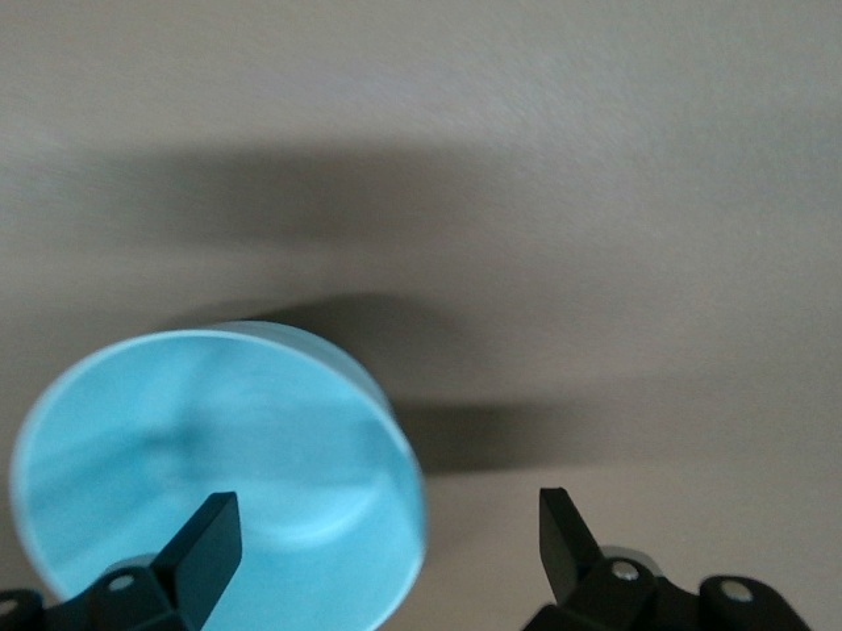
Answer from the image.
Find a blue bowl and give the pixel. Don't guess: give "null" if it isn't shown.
(198, 447)
